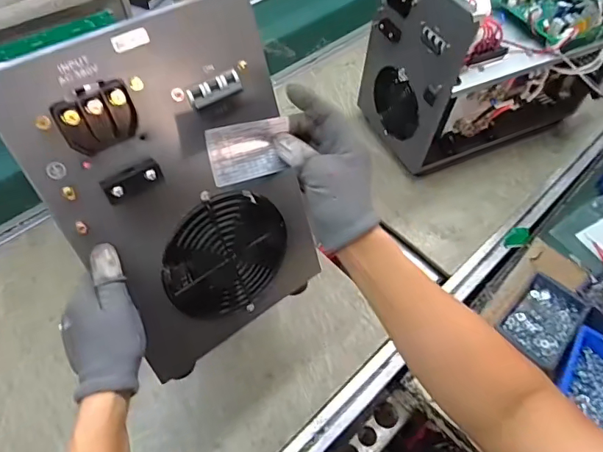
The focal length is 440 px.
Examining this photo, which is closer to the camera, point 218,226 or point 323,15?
point 218,226

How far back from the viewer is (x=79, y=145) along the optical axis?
0.341m

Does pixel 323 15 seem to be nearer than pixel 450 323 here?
No

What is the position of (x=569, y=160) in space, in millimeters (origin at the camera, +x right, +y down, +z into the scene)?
(612, -152, 1018)

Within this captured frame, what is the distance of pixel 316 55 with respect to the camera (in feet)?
3.887

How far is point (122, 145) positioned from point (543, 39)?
31.34 inches

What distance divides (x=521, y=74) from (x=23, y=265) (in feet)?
3.257

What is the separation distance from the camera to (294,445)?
67.1cm

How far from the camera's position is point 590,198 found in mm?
900

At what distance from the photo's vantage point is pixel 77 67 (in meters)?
0.317

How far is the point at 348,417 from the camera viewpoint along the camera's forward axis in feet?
2.280

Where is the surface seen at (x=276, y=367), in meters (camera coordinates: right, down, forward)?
(-0.042, 0.224, 0.717)

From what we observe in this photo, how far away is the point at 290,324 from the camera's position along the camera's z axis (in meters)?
0.759

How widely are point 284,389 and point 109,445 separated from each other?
38.6 centimetres

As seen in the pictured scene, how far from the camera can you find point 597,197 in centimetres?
89.8

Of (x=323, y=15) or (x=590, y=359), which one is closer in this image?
(x=590, y=359)

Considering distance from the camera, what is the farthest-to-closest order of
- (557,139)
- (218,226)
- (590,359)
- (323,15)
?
1. (323,15)
2. (557,139)
3. (590,359)
4. (218,226)

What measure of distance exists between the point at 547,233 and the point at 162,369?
74.5cm

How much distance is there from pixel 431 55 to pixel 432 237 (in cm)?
34.3

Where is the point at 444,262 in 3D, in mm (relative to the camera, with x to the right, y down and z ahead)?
(264, 66, 833)

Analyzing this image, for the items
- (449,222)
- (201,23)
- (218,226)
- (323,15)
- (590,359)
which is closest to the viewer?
(201,23)

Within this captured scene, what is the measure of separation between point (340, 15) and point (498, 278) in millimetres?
903

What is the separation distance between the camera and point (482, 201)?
0.924 m
